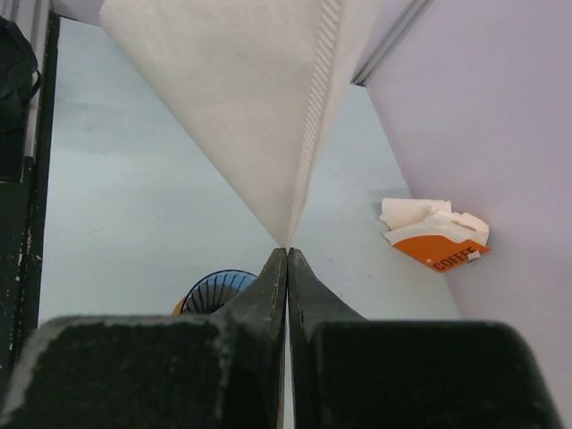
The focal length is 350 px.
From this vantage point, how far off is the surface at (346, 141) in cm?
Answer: The depth is 80.7 cm.
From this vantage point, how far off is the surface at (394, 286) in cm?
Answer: The depth is 66.2 cm.
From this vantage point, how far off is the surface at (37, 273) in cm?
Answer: The depth is 42.3 cm.
